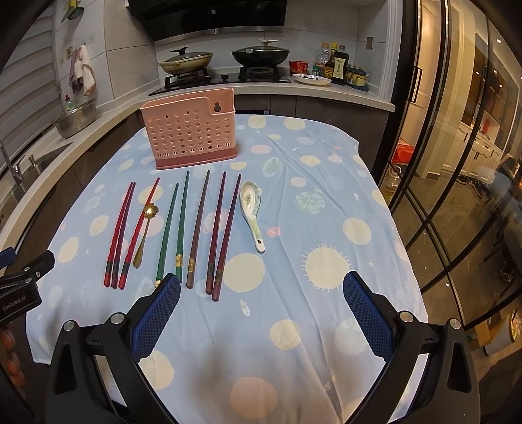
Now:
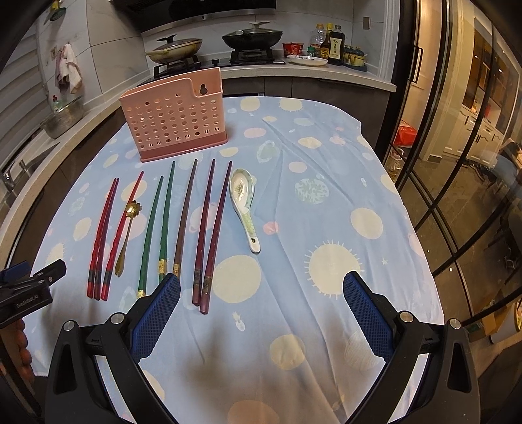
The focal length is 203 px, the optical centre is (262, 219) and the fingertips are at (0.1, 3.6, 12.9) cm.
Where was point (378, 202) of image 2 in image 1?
[368, 214]
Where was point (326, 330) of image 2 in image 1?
[319, 318]
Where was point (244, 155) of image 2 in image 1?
[251, 169]
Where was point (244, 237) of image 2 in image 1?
[251, 238]
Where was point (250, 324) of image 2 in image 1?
[254, 309]
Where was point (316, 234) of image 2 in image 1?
[312, 238]
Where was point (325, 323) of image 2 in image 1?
[318, 312]
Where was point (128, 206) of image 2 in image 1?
[145, 208]
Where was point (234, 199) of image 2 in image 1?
[243, 207]
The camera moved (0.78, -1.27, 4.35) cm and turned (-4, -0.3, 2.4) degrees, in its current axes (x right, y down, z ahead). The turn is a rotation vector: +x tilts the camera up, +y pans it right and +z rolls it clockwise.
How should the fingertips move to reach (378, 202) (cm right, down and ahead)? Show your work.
Same point in image 1: (368, 214)
Lens distortion: too large to triangulate
Estimated depth ~ 26.8 cm
Right of the camera ~ 17.5 cm
Down from the camera ~ -2.5 cm
From the fingertips = (right, down, depth) - fingertips = (17.5, -2.5, 26.8) - (0.1, 3.6, 12.9) = (17.4, -6.1, 13.9) cm
Between the fingers? no
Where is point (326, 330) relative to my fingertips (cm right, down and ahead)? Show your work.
Same point in image 1: (319, 318)
Lens distortion: too large to triangulate
Estimated depth ~ 16.6 cm
Right of the camera ~ 6.2 cm
Down from the camera ~ 10.7 cm
From the fingertips = (right, down, depth) - fingertips = (6.2, 10.7, 16.6) - (0.1, 3.6, 12.9) = (6.1, 7.1, 3.7) cm
Between the fingers? no
